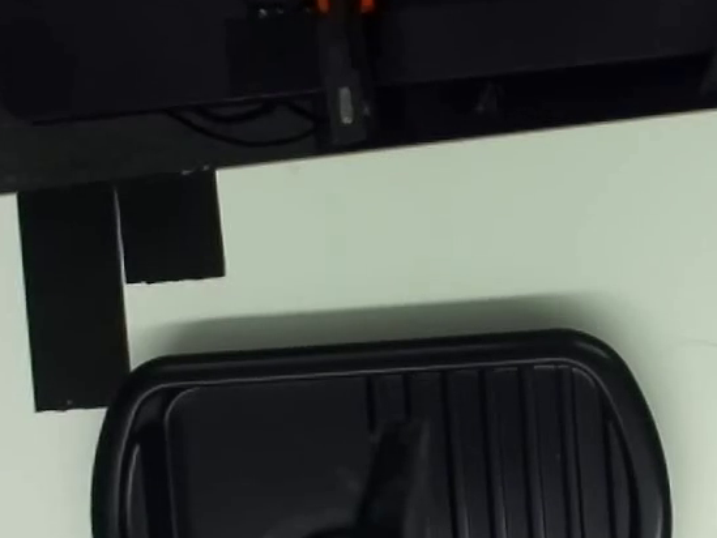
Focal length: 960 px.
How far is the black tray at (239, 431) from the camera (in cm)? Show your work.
Real span ~ 25.7 cm
Edges: (109, 412), (668, 512)
Apparent span = sqrt((668 - 109)**2 + (512 - 412)**2) = 568 px
Distance from the camera = focal length * real span / apparent span = 960 * 25.7 / 568 = 43.4 cm
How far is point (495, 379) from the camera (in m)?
0.44
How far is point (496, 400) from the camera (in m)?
0.44
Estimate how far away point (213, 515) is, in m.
0.46
